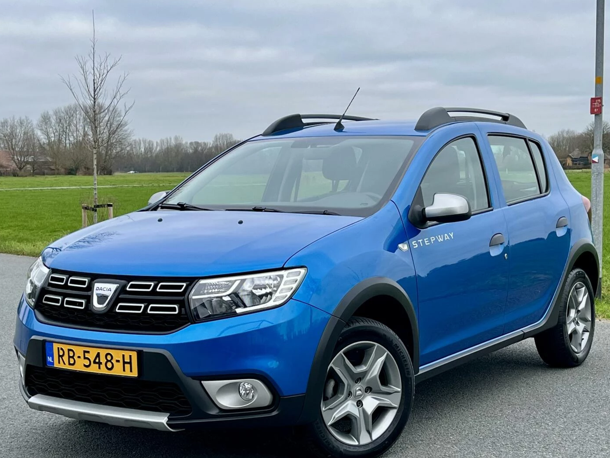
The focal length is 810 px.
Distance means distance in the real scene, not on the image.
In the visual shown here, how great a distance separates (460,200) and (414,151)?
51 cm

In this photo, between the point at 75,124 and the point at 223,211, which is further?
the point at 75,124

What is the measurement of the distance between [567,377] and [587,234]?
3.82ft

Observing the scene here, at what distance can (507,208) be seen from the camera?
5.30 meters

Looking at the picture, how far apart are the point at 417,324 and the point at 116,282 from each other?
1618mm

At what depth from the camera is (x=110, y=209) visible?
16.3 metres

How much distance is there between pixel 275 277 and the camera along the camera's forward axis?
3637 mm

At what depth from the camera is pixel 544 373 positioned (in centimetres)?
608

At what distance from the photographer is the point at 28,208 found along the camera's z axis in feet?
130

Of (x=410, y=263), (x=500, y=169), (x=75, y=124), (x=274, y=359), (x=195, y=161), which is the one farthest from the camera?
(x=195, y=161)

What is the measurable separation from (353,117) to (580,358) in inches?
101

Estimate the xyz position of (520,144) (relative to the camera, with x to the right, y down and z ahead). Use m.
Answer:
(1.59, -0.62, 5.95)

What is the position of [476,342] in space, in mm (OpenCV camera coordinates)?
(1052, 694, 4966)

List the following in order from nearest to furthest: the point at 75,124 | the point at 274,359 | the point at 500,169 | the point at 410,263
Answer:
1. the point at 274,359
2. the point at 410,263
3. the point at 500,169
4. the point at 75,124

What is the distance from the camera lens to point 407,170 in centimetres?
461

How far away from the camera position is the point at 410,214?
4.40 metres

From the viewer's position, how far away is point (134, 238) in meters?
4.09

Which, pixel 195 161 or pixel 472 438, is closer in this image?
pixel 472 438

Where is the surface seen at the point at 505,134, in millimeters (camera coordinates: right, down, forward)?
(1435, -676, 5765)

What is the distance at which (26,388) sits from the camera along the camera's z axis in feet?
13.1

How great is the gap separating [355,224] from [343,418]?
38.9 inches

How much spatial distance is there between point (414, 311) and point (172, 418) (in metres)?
1.41
